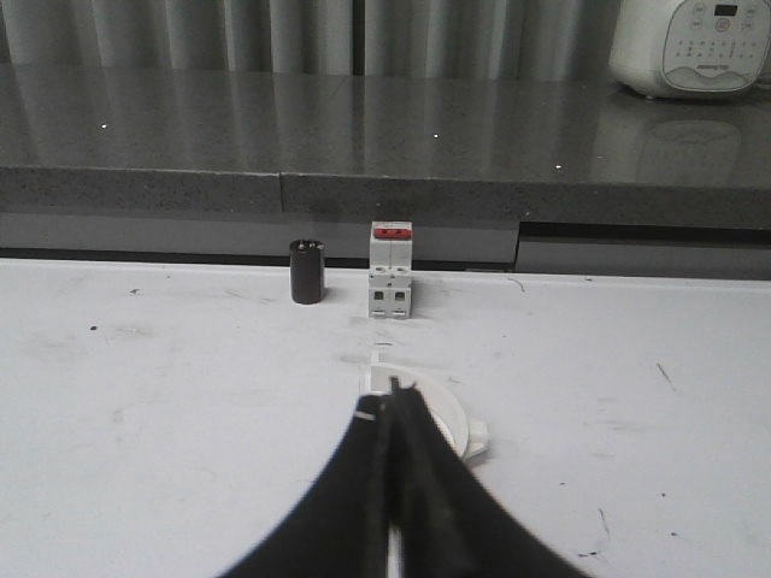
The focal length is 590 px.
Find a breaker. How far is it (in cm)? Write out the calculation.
Pixel: (389, 237)
Edge pixels: (370, 269), (411, 270)
Size in the image = √((411 − 370)² + (270 − 269)²) = 41 px
Physical size ≈ 3.4 cm
Distance from the camera = focal length × physical size / size in the image = 590 × 3.4 / 41 = 48.9 cm
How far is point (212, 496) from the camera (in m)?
0.329
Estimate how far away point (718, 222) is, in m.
0.545
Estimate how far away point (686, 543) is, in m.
0.308
